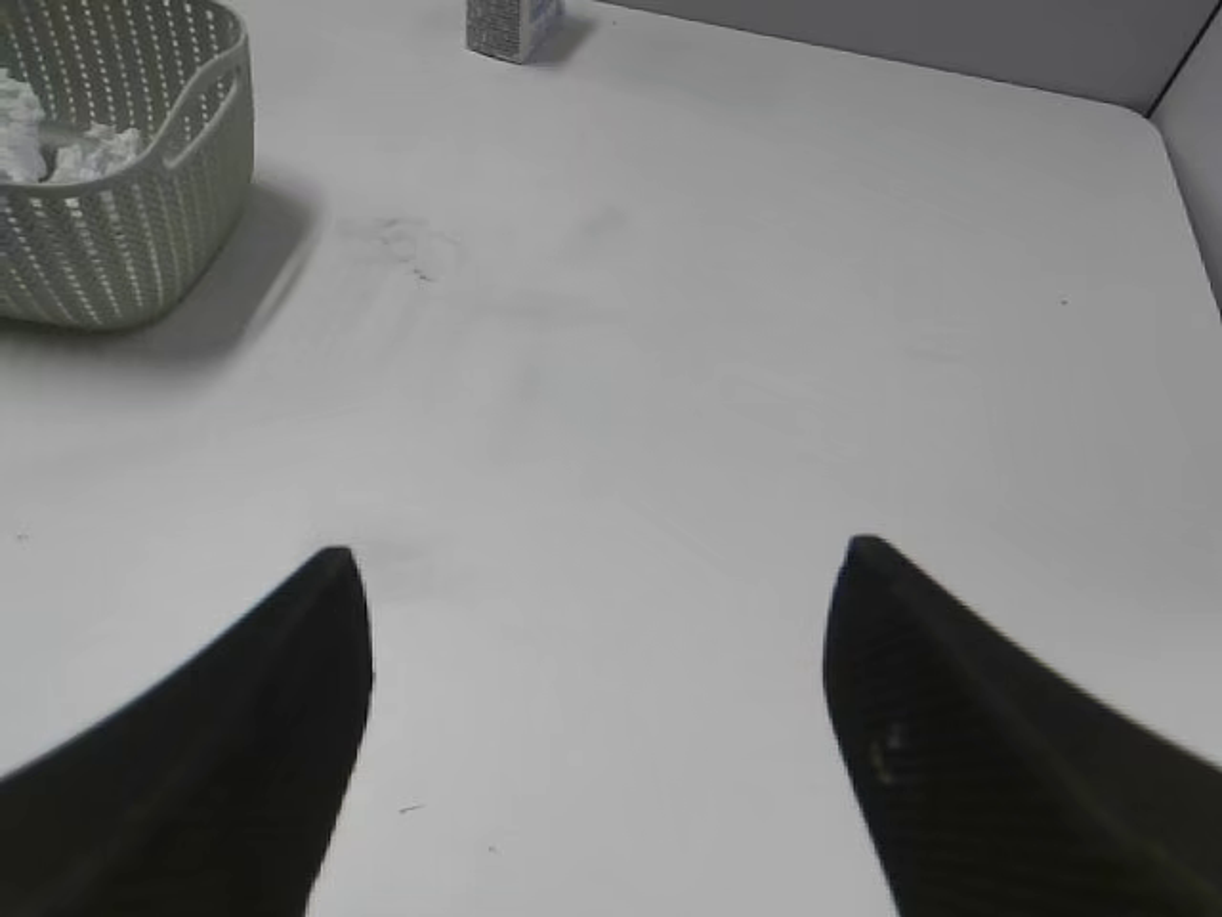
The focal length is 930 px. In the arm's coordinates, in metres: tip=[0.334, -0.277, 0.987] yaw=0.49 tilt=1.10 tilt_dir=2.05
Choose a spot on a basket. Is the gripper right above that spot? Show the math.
Basket: pixel (113, 190)
Spot straight below the gripper: below the image
Error right in the image ≈ -0.171 m
Error up in the image ≈ 0.227 m
Image right, in the arm's axes = (cos(yaw), sin(yaw)) = (cos(0.49), sin(0.49)) = (0.882, 0.471)
Image up, in the arm's axes = (-sin(yaw), cos(yaw)) = (-0.471, 0.882)
Move = error right × image right + error up × image up = -0.171 × (0.882, 0.471) + 0.227 × (-0.471, 0.882) = (-0.258, 0.120) m
New position = tip + move = (0.334, -0.277) + (-0.258, 0.120) = (0.076, -0.157) m
Distance to move = √((-0.258)² + 0.120²) = 0.285 m
Lined up (within 0.02 m)? 0.285 ≥ 0.02, so no
